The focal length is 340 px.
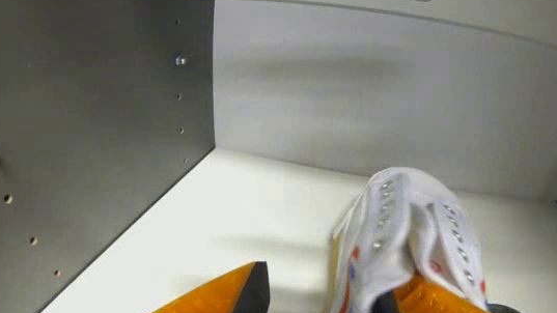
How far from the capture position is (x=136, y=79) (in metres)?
0.204

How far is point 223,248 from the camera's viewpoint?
0.685ft

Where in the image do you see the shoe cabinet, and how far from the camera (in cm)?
(67, 46), 14.2 cm

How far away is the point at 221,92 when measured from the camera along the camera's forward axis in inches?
11.96

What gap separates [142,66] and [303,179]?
6.42 inches

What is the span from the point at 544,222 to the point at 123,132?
340 millimetres

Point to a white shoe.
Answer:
(404,224)

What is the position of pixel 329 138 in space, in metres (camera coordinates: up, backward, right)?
(0.018, -0.293, 0.044)

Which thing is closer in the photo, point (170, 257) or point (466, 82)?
point (170, 257)

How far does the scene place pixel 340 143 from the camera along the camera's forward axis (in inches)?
11.51

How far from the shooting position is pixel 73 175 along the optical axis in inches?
6.61

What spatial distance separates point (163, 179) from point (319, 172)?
0.438 feet

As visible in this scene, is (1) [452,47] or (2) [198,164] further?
(2) [198,164]

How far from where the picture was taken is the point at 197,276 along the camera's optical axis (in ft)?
0.610

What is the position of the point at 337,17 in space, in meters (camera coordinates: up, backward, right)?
(0.122, -0.236, 0.043)

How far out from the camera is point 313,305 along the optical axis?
17.0cm

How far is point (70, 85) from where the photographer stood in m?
0.153

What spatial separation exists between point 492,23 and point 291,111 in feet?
0.610

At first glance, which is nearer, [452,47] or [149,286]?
[149,286]
